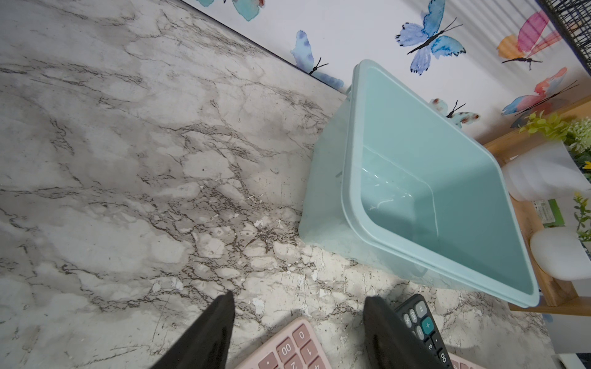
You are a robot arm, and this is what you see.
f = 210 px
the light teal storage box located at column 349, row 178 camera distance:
0.17 metres
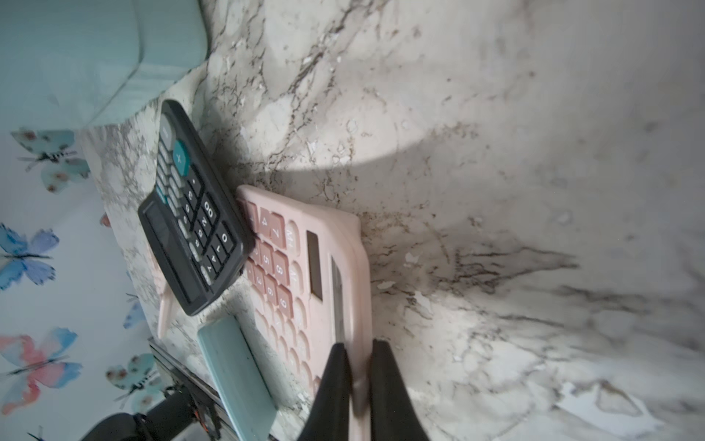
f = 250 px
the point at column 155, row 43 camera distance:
0.14 metres
